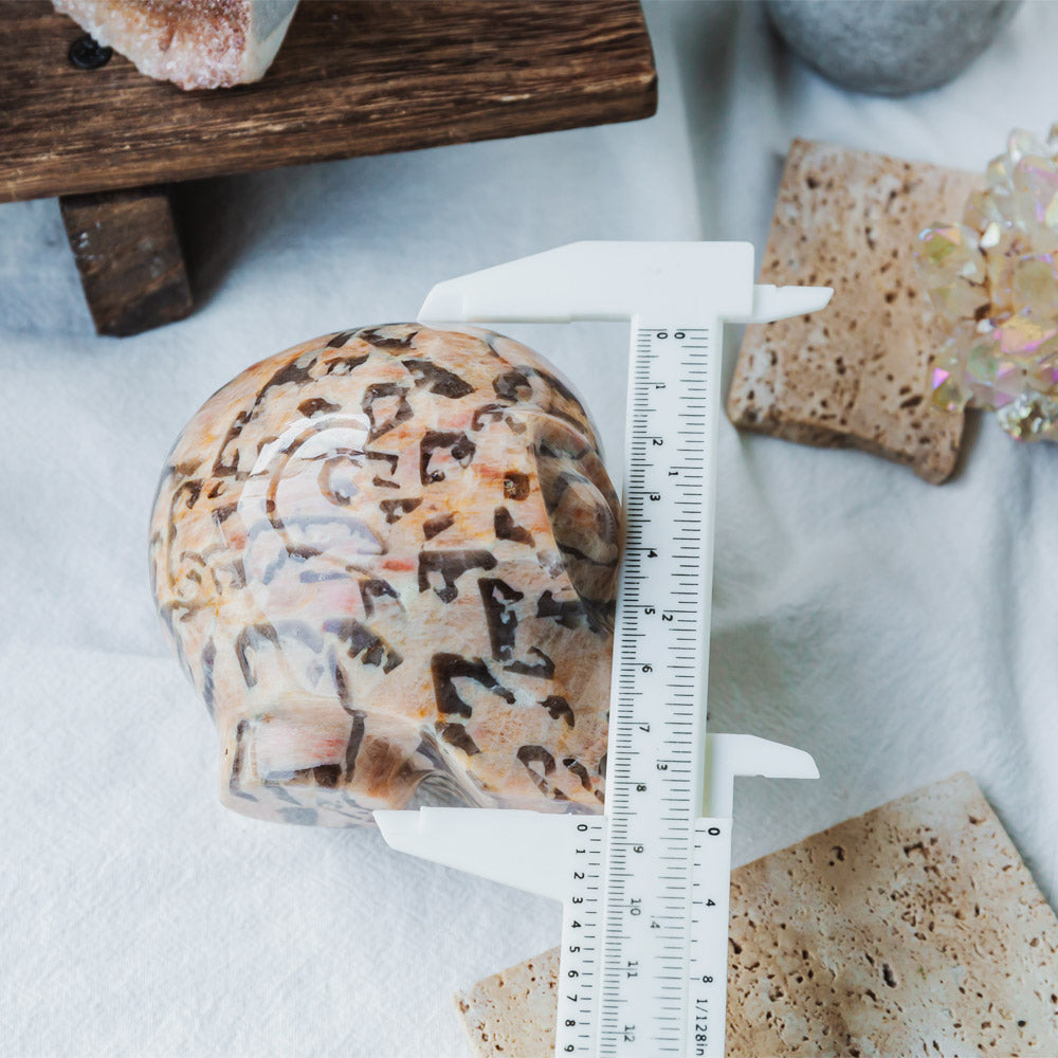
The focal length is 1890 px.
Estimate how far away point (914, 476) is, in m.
0.416
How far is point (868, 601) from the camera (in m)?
0.403
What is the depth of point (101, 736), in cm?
38.7
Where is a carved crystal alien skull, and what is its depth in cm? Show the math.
Location: (396, 579)
Opposite edges: (332, 338), (451, 799)
Size in pixels = sqrt((451 - 332)**2 + (799 - 338)**2) = 476 px
Real size ~ 8.0 cm
Depth = focal length * real size / size in pixels = 1890 * 8.0 / 476 = 31.8 cm
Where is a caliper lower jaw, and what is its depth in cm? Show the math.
Location: (555, 833)
Opposite edges: (390, 845), (813, 760)
Size in pixels = sqrt((813 - 390)**2 + (845 - 760)**2) = 431 px
Real size ~ 7.3 cm
Depth = focal length * real size / size in pixels = 1890 * 7.3 / 431 = 32.0 cm
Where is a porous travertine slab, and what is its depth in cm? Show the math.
Location: (861, 317)
Opposite edges: (849, 444), (858, 152)
Size in pixels = sqrt((858 - 849)**2 + (444 - 152)**2) = 292 px
Real size ~ 6.4 cm
Depth = focal length * real size / size in pixels = 1890 * 6.4 / 292 = 41.4 cm
